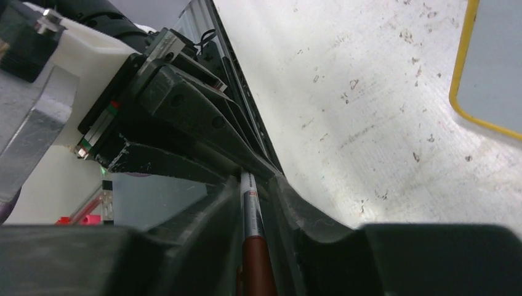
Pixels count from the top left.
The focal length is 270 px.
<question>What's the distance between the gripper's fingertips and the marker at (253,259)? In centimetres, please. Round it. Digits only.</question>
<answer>6</answer>
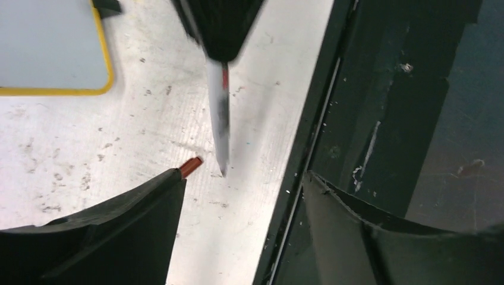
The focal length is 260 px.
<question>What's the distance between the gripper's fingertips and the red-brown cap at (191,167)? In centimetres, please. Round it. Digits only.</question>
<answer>16</answer>
